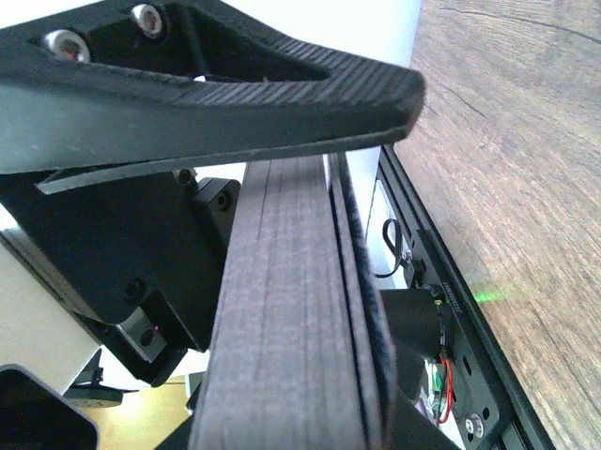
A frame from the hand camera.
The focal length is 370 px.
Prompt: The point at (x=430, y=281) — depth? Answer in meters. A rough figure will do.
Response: 0.35 m

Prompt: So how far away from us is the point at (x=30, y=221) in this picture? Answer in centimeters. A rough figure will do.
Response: 8 cm

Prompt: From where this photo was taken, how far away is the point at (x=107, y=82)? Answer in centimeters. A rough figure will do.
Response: 6 cm

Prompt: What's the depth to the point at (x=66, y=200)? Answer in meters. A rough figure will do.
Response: 0.08 m

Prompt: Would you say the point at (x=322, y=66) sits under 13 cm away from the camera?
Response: Yes

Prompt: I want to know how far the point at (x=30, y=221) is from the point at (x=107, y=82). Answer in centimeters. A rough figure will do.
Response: 4 cm

